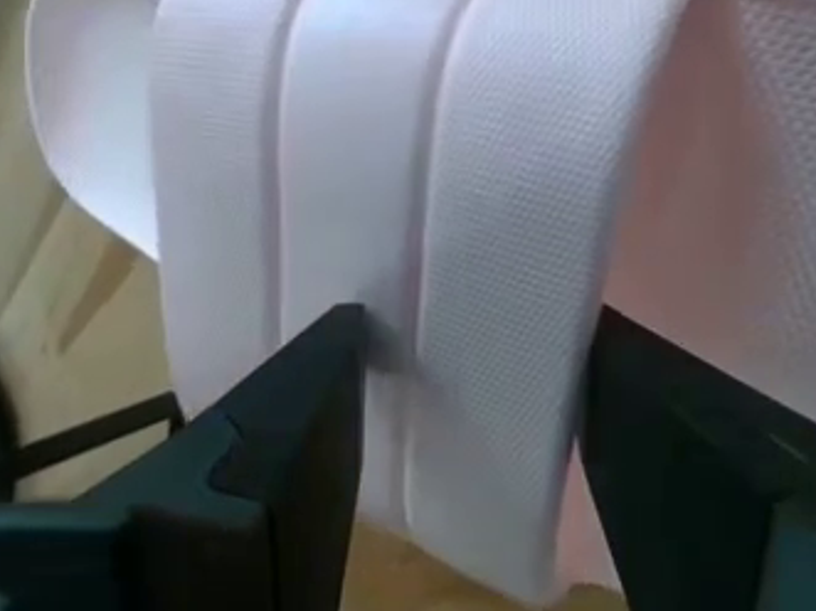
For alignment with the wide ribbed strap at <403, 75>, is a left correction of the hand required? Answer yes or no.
Yes.
